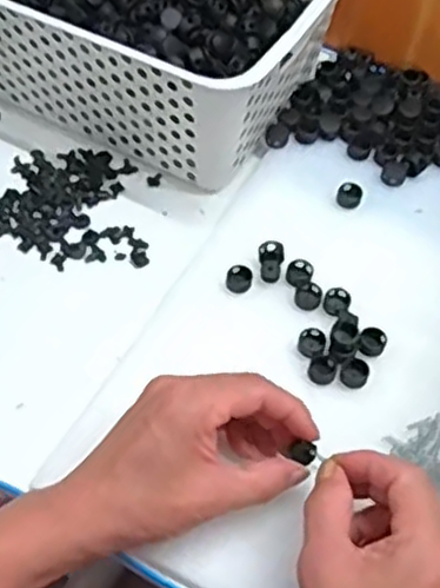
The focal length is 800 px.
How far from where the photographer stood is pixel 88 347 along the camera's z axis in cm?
51.3

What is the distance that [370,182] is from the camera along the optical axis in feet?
1.938

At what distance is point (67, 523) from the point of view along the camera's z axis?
0.396m

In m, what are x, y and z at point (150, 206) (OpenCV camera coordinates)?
(-0.051, -0.062, 0.582)

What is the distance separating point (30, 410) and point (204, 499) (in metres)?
0.146

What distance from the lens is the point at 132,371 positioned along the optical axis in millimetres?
500

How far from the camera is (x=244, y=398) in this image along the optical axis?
0.414 meters

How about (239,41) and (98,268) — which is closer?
(98,268)

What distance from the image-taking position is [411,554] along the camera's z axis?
1.187ft

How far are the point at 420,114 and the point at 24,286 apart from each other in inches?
12.52

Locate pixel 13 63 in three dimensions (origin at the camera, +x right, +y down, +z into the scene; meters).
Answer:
(-0.152, -0.169, 0.588)

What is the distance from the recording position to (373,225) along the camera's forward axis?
0.569m

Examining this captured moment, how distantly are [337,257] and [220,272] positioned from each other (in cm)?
7.9

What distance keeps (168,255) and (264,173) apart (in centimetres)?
9.7

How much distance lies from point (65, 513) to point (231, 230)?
0.793 feet

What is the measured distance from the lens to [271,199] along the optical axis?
1.890ft

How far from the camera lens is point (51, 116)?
0.611 metres

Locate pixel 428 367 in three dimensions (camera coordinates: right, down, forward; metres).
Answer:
(0.128, 0.046, 0.507)

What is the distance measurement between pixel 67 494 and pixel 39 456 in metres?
0.071

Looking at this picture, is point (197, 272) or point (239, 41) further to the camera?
point (239, 41)
